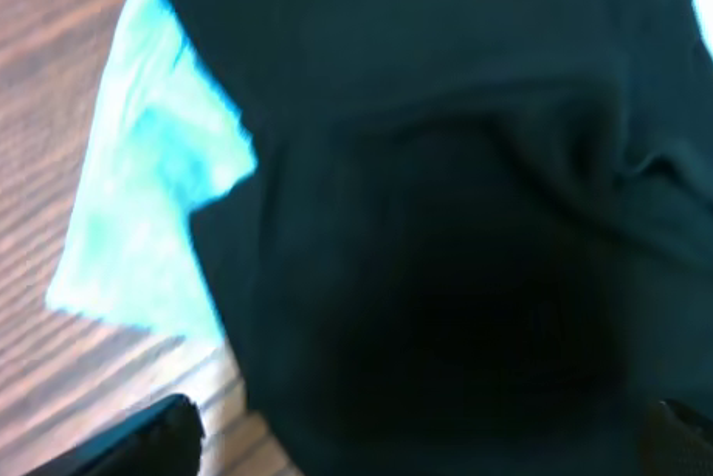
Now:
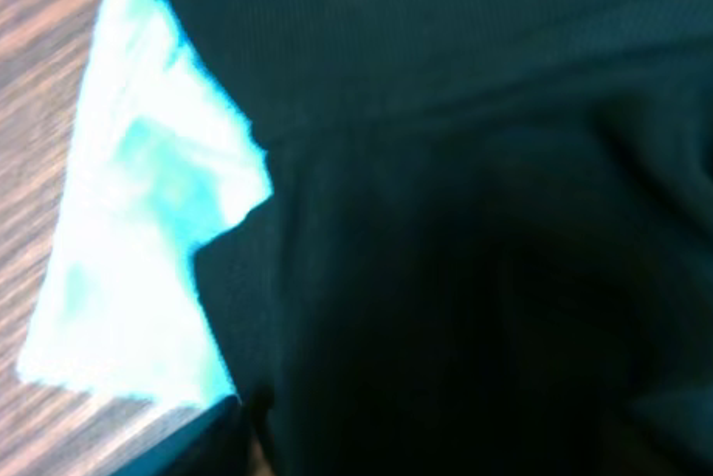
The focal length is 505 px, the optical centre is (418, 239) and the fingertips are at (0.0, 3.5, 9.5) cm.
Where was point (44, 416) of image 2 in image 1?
[62, 340]
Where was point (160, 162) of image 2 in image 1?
[165, 140]
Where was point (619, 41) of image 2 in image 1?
[503, 76]
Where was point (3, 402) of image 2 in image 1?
[30, 327]
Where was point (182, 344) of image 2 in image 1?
[177, 283]
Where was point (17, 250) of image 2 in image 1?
[42, 207]
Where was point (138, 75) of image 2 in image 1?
[148, 72]
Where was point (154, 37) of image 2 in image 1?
[162, 43]
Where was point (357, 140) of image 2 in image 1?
[322, 134]
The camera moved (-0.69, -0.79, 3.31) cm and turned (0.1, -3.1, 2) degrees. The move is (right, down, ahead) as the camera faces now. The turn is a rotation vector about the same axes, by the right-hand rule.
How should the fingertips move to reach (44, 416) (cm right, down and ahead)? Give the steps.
In image 1: (62, 340)
Lens distortion: small
With the camera's turn undone = (62, 340) rotated by (-0.1, 3.1, -2) degrees = (105, 349)
Disparity in y = 349 - 416 = -67 px
Pixels from centre = 349 - 239 = 110 px
Depth = (focal length · move down - pixels from centre · move ahead) / disparity = (505 · (-0.79) - 110 · 3.31) / (-67) = (-398.95 - 364.1) / (-67) = -763.05 / (-67) = 11.4 cm
Right of the camera ≈ -8.6 cm
Down from the camera ≈ 4.0 cm
From the fingertips = (right, down, depth) - fingertips = (-8.6, 4.0, 11.4) - (0.0, 3.5, 9.5) = (-8.6, 0.5, 1.9) cm
If I closed now, would that point be between the fingertips? no
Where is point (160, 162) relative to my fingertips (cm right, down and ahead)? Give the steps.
In image 1: (165, 140)
Lens distortion: small
With the camera's turn undone = (165, 140) rotated by (-0.1, 3.1, -2) degrees = (195, 152)
Disparity in x = 195 - 160 = 35 px
Pixels from centre = 195 - 418 = -223 px
Depth = (focal length · move right - pixels from centre · move ahead) / disparity = (505 · (-0.69) - (-223) · 3.31) / 35 = (-348.45 - (-738.13)) / 35 = 389.68 / 35 = 11.1 cm
Right of the camera = (x - centre x) · depth / focal length = (160 - 418) · 11.1 / 505 = -5.7 cm
Down from the camera = (y - centre y) · depth / focal length = (162 - 239) · 11.1 / 505 = -1.7 cm
From the fingertips = (right, down, depth) - fingertips = (-5.7, -1.7, 11.1) - (0.0, 3.5, 9.5) = (-5.7, -5.2, 1.6) cm
If I closed now, would that point be between the fingertips? no
